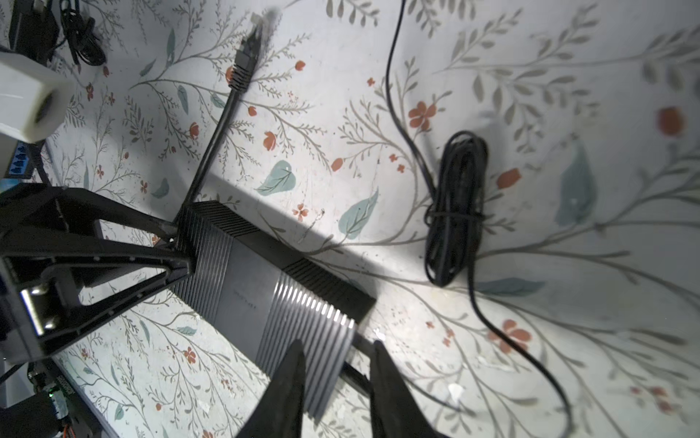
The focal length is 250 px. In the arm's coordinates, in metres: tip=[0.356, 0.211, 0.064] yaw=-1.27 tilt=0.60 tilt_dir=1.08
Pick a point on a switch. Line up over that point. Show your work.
Switch: at (250, 273)
Spot straight below the gripper: (360, 320)
Gap right in the picture ≈ -0.069 m
Gap up in the picture ≈ 0.015 m
Picture right, in the arm's axes = (cos(yaw), sin(yaw)) = (cos(-1.27), sin(-1.27)) = (0.296, -0.955)
Picture up, in the arm's axes = (-sin(yaw), cos(yaw)) = (0.955, 0.296)
Move = gap right × picture right + gap up × picture up = -0.069 × (0.296, -0.955) + 0.015 × (0.955, 0.296) = (-0.006, 0.070) m
New position = tip + move = (0.356, 0.211) + (-0.006, 0.070) = (0.350, 0.281) m
Length of the move = √((-0.006)² + 0.070²) = 0.070 m
Lined up before the move (within 0.02 m)? 0.070 ≥ 0.02, so no
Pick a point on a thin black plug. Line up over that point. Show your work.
Thin black plug: at (354, 373)
Spot straight below the gripper: (360, 320)
Gap right in the picture ≈ -0.014 m
Gap up in the picture ≈ -0.044 m
Picture right, in the arm's axes = (cos(yaw), sin(yaw)) = (cos(-1.27), sin(-1.27)) = (0.296, -0.955)
Picture up, in the arm's axes = (-sin(yaw), cos(yaw)) = (0.955, 0.296)
Move = gap right × picture right + gap up × picture up = -0.014 × (0.296, -0.955) + (-0.044) × (0.955, 0.296) = (-0.046, 0.000) m
New position = tip + move = (0.356, 0.211) + (-0.046, 0.000) = (0.310, 0.211) m
Length of the move = √((-0.046)² + 0.000²) = 0.046 m
Lined up before the move (within 0.02 m)? 0.046 ≥ 0.02, so no
